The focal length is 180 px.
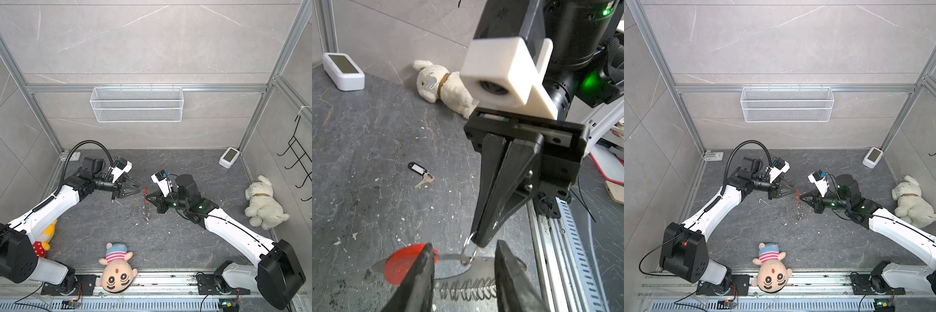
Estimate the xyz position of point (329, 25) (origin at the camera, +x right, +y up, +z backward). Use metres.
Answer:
(-0.461, 0.404, -0.583)

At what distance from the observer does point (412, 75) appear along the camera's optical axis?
27.10 inches

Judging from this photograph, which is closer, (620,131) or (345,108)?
(345,108)

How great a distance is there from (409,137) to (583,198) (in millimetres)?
549

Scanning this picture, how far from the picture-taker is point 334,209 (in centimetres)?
32.6

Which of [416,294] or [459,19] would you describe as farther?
[459,19]

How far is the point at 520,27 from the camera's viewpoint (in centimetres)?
8.1

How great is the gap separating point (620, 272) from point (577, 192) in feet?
0.674

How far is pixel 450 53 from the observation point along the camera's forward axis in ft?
2.067

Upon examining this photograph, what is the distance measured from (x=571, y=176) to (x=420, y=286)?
0.138 m

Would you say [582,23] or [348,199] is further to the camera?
[348,199]

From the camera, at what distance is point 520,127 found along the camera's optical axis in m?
0.155

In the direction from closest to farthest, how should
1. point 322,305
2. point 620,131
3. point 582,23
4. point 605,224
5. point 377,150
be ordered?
point 582,23 < point 322,305 < point 377,150 < point 605,224 < point 620,131

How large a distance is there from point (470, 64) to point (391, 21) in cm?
66.3

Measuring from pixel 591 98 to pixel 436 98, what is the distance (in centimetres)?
51.8

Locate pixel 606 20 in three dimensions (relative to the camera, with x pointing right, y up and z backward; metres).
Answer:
(0.109, 0.100, -0.142)

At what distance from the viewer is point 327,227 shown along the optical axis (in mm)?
306

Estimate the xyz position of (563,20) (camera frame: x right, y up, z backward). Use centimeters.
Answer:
(7.5, 9.9, -14.1)

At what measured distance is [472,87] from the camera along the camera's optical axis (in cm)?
10.4

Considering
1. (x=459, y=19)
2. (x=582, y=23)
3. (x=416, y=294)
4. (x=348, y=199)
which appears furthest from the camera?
(x=459, y=19)

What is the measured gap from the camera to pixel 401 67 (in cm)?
67.2

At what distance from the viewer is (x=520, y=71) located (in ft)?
0.284

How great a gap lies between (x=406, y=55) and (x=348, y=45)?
209 mm
